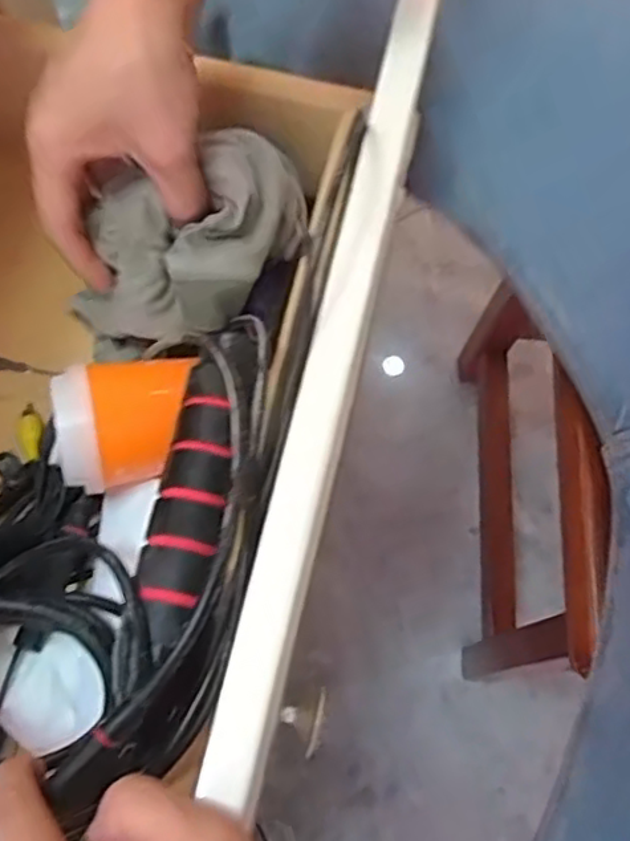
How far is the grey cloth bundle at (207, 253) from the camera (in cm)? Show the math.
Edges: (71, 302), (306, 204)
Real span ≈ 12.2 cm
Apparent span = sqrt((306 - 71)^2 + (302 - 204)^2) = 255 px
Focal length ≈ 800 px
Depth = focal length * real span / apparent span = 800 * 12.2 / 255 = 38.3 cm
